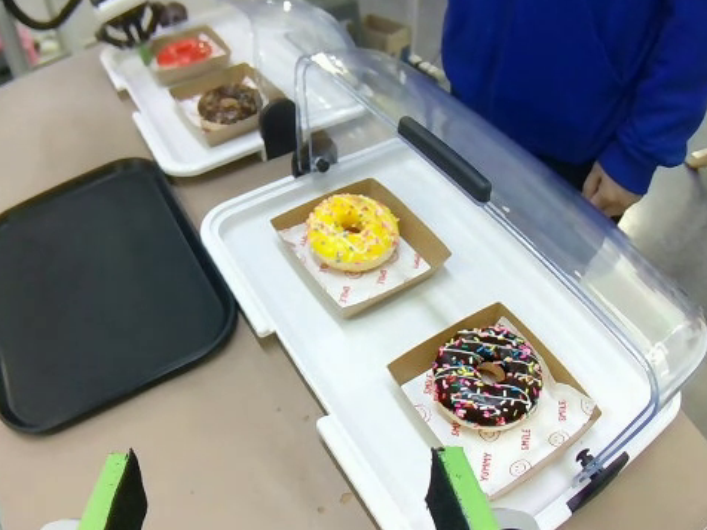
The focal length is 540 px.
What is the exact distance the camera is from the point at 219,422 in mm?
438

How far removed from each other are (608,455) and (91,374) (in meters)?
0.46

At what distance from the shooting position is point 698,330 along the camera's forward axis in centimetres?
31.9

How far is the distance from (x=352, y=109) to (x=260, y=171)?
167 mm

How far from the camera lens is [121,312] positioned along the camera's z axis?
0.51 meters

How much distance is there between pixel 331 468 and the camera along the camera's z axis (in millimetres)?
413

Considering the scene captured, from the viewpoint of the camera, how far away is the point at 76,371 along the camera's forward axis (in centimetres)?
46.6

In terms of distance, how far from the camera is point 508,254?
0.56 metres

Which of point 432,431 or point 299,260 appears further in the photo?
point 299,260

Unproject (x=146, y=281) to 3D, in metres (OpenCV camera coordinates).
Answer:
(-0.219, 0.016, 0.540)

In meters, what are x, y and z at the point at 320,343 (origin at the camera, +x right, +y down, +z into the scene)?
(-0.030, 0.072, 0.488)

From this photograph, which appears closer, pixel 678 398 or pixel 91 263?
pixel 678 398

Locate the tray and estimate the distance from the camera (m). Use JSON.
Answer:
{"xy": [98, 288], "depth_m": 0.534}

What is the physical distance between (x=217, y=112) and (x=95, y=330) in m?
0.35

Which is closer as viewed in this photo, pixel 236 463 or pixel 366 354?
pixel 236 463

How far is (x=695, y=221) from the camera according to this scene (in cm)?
181.3

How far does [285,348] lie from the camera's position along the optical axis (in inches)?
18.58

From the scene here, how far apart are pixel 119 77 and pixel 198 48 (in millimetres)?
139

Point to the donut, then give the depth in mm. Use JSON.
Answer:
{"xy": [183, 49], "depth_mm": 813}
